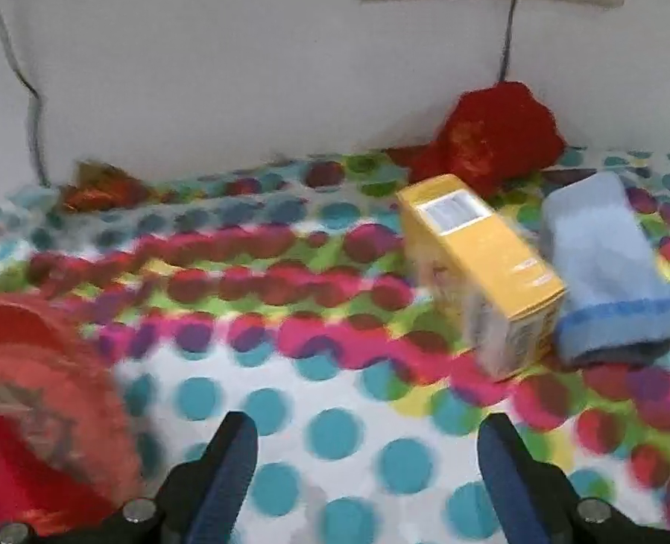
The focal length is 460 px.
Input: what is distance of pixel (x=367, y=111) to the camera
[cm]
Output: Approximately 29.8 cm
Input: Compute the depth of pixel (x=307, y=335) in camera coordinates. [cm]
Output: Approximately 22.4 cm
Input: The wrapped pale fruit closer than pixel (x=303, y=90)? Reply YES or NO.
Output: Not found
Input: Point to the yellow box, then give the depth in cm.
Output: (x=478, y=276), 17.0 cm
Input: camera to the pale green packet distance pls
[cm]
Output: Not in frame
